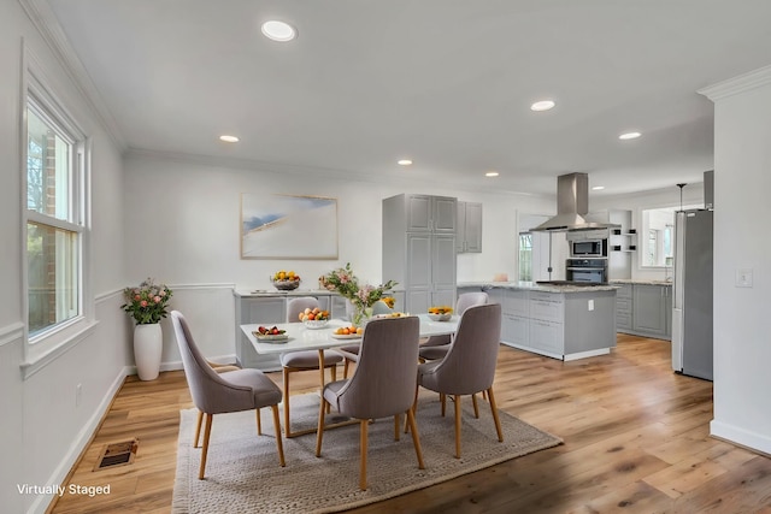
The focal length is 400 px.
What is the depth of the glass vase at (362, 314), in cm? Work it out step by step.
Edges: (354, 304), (354, 326)
True span ≈ 16.2 cm
Apparent span = 326 - 304 = 22 px
Depth = focal length · true span / apparent span = 400 · 16.2 / 22 = 294.5 cm
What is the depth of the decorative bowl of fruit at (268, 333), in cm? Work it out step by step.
Edges: (253, 333), (287, 333)
True span ≈ 21.2 cm
Apparent span = 287 - 253 = 34 px
Depth = focal length · true span / apparent span = 400 · 21.2 / 34 = 249.4 cm
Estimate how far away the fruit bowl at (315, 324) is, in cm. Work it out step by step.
Edges: (302, 324), (328, 324)
True span ≈ 19.3 cm
Apparent span = 328 - 302 = 26 px
Depth = focal length · true span / apparent span = 400 · 19.3 / 26 = 296.9 cm
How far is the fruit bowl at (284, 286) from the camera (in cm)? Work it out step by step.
Edges: (272, 284), (300, 283)
True span ≈ 31.9 cm
Apparent span = √((300 - 272)² + (284 - 283)²) = 28 px
Depth = focal length · true span / apparent span = 400 · 31.9 / 28 = 455.7 cm
